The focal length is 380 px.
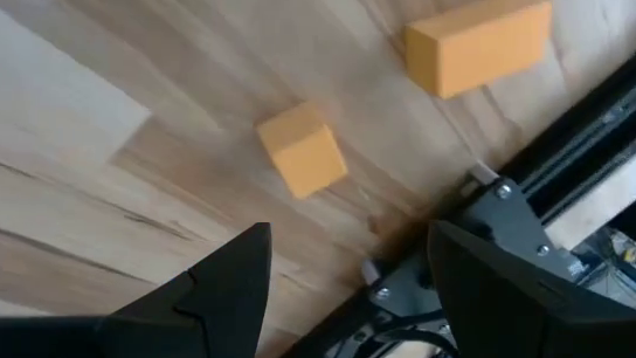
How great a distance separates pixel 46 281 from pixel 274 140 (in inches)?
5.69

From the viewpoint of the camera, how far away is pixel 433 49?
0.558 ft

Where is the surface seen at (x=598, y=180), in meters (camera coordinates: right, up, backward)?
(0.215, -0.001, -0.288)

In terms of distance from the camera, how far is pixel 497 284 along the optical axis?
7.2 cm

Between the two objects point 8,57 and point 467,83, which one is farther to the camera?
point 467,83

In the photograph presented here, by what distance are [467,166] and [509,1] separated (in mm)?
113

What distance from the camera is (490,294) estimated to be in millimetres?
75

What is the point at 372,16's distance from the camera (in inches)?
7.05

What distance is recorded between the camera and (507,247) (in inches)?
11.26

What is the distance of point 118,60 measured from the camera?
153 millimetres

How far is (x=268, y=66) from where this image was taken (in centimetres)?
17.5

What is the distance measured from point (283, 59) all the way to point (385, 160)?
94 mm

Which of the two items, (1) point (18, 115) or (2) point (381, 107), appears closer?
(1) point (18, 115)

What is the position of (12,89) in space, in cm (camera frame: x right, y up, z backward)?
(-11.9, 3.5, -14.5)

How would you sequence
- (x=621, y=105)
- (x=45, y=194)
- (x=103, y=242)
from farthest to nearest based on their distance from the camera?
(x=621, y=105) → (x=103, y=242) → (x=45, y=194)

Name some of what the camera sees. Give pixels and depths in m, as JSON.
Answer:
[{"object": "longer orange block", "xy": [478, 42], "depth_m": 0.170}, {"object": "orange cube", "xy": [302, 150], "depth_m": 0.171}, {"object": "black frame rail", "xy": [587, 131], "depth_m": 0.255}]

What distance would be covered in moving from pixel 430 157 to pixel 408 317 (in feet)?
0.424

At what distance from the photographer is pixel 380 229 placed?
27.0 cm
